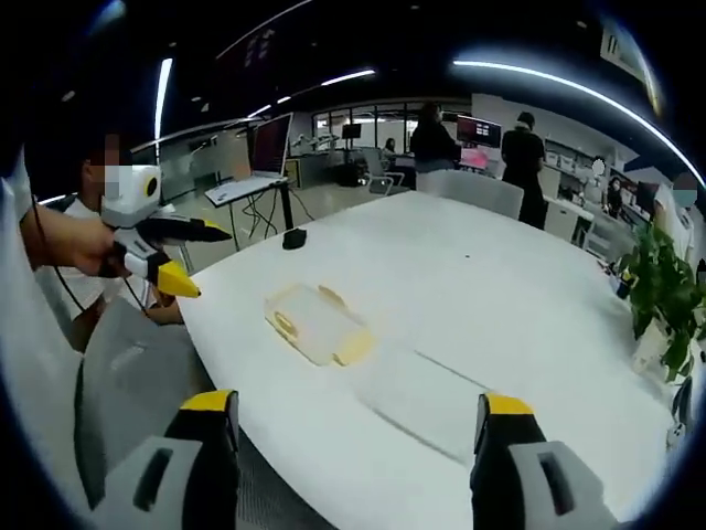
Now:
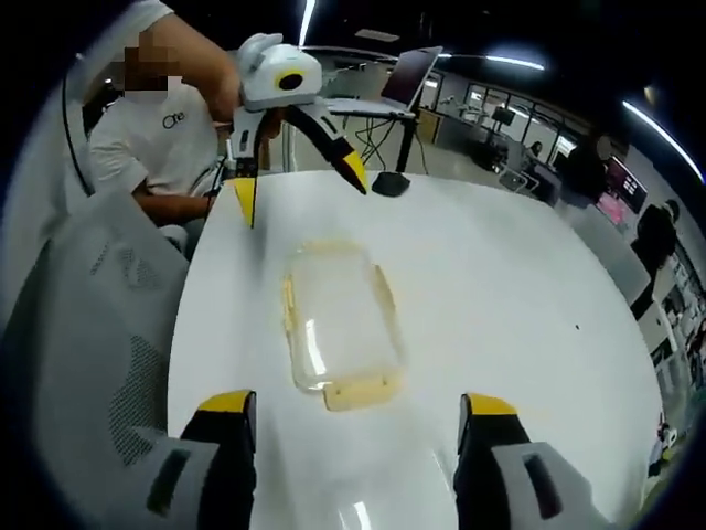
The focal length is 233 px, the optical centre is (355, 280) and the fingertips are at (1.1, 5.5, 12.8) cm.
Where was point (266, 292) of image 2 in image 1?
[263, 331]
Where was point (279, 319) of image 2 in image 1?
[282, 341]
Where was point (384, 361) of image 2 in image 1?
[356, 330]
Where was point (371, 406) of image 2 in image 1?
[364, 355]
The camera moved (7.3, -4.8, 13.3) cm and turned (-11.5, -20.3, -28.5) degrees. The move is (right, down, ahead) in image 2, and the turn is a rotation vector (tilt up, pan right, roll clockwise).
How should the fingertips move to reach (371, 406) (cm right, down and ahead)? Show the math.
In image 1: (364, 355)
Lens distortion: too large to triangulate
Estimated depth ~ 18.1 cm
Right of the camera ~ 1.4 cm
Down from the camera ~ 10.9 cm
Offset = (right, down, depth) - fingertips = (1.4, 10.9, 18.1) - (1.1, 5.5, 12.8) = (0.3, 5.4, 5.3) cm
Would the fingertips close on that exact spot? no
